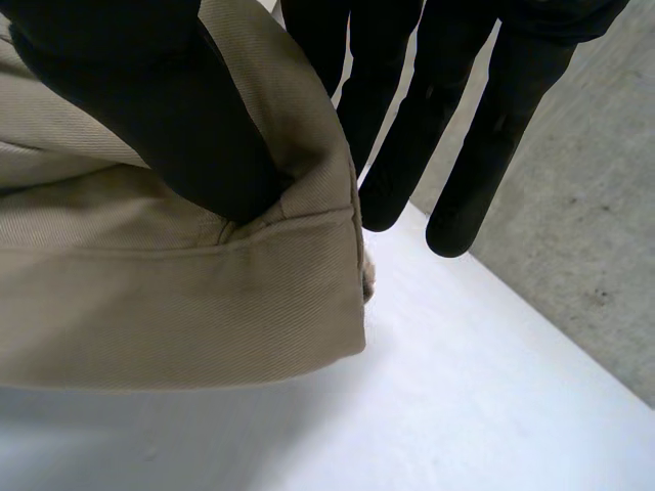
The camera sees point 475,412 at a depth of 27.4 cm.
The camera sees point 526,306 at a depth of 58.0 cm.
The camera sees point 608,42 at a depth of 52.9 cm.
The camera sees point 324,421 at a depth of 19.7 cm.
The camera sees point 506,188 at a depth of 61.0 cm.
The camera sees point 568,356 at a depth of 50.3 cm.
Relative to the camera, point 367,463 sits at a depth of 19.1 cm.
